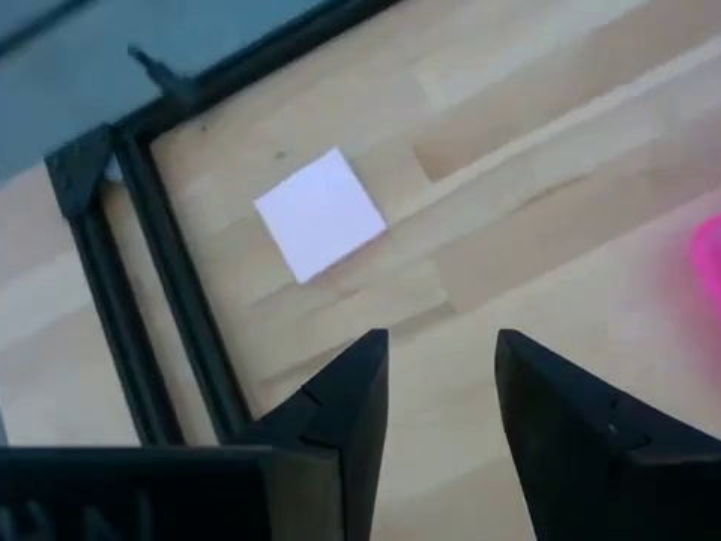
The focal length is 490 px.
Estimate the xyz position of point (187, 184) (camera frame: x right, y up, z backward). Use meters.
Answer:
(-0.141, 0.071, -0.409)

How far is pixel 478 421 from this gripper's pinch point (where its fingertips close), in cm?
23.6

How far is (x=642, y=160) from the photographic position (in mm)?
321

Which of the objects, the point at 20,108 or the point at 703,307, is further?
the point at 20,108

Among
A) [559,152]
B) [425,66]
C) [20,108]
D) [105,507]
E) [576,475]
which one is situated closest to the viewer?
[105,507]

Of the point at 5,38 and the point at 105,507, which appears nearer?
the point at 105,507

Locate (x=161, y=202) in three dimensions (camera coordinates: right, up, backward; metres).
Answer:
(-0.159, 0.055, -0.402)

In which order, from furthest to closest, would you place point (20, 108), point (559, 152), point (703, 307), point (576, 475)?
1. point (20, 108)
2. point (559, 152)
3. point (703, 307)
4. point (576, 475)

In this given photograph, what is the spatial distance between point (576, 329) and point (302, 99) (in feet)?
0.89

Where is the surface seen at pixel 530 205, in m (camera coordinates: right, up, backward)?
(0.120, 0.046, -0.336)

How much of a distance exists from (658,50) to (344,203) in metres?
0.25

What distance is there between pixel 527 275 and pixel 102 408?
1.093ft

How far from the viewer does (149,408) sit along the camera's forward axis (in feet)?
1.20

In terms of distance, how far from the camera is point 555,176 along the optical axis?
0.34 meters

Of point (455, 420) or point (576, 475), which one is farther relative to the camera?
point (455, 420)

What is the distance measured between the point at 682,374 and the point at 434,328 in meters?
0.16

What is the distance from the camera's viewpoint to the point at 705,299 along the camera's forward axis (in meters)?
0.30

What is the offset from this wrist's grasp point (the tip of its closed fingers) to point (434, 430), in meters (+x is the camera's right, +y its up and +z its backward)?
(0.033, -0.089, -0.219)

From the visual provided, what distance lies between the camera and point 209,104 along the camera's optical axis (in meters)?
0.41

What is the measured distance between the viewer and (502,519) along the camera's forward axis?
30.7 centimetres

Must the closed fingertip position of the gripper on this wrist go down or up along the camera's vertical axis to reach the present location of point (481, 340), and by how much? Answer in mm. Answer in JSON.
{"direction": "down", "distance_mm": 28}

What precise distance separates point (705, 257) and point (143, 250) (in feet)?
1.33

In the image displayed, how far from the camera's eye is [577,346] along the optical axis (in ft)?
1.03

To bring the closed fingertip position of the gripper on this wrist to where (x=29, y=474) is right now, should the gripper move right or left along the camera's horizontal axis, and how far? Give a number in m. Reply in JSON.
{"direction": "left", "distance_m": 0.042}

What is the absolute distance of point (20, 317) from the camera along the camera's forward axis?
16.51 inches

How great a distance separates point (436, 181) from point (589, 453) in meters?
0.31

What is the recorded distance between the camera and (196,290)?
38.0cm
